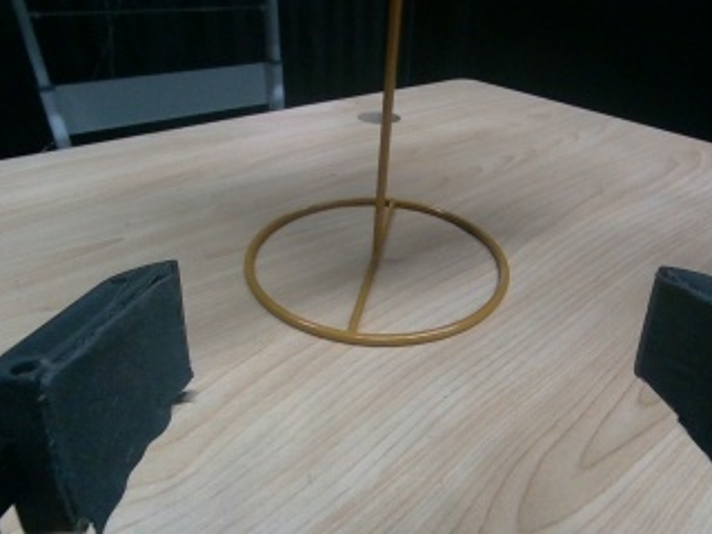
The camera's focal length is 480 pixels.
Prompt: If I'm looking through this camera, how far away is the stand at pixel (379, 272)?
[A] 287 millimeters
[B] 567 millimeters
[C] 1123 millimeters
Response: [A] 287 millimeters

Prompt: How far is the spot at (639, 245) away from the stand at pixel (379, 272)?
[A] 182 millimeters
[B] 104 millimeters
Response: [A] 182 millimeters

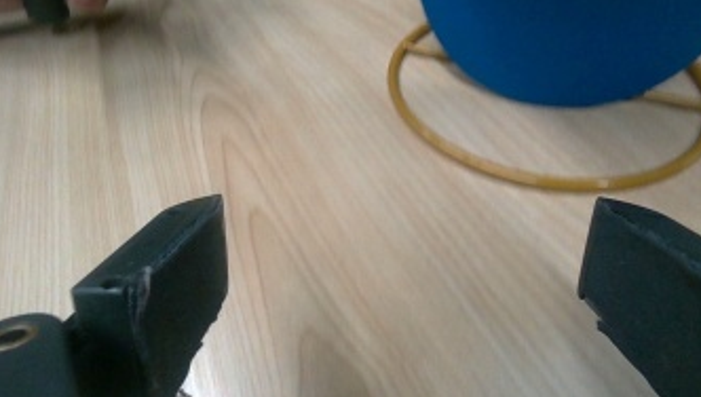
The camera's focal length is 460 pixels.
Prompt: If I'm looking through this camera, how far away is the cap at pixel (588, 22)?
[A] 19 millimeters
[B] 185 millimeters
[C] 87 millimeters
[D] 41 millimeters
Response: [B] 185 millimeters

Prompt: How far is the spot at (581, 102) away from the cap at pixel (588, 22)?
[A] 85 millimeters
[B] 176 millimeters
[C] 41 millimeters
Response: [C] 41 millimeters

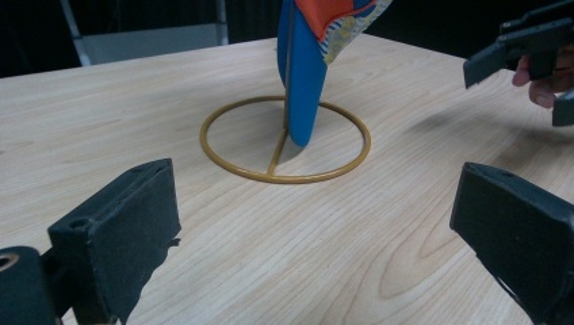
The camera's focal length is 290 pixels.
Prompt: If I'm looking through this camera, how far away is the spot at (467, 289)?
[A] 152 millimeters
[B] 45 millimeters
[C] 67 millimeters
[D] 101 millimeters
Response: [A] 152 millimeters

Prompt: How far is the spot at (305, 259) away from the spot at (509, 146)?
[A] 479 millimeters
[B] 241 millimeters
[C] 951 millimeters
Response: [B] 241 millimeters

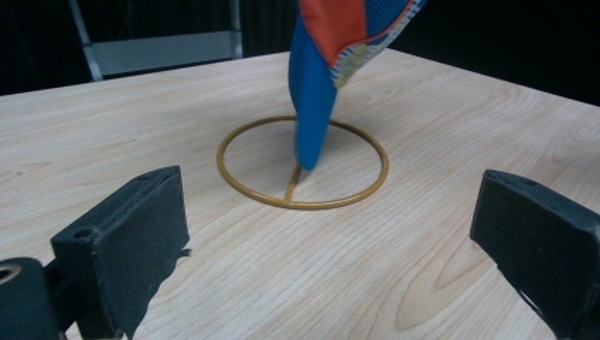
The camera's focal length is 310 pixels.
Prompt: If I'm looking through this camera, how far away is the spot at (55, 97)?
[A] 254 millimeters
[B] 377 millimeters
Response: [B] 377 millimeters

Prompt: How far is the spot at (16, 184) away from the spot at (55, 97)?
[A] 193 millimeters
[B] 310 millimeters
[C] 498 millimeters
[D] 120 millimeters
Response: [A] 193 millimeters

